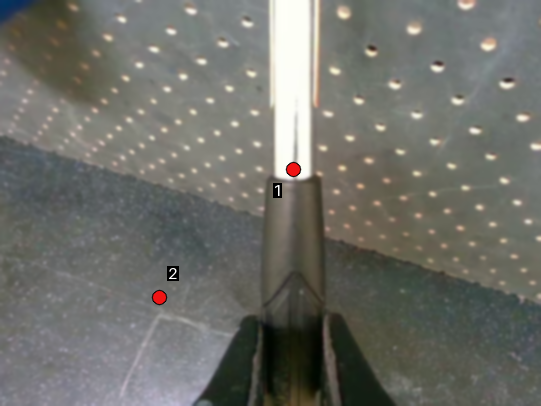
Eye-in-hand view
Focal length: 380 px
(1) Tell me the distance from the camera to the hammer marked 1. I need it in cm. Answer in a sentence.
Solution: Along the camera's viewing axis, the hammer marked 1 is 8.5cm out.
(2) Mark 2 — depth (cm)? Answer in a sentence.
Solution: From the viewpoint of this photo, mark 2 is 27.6cm away.
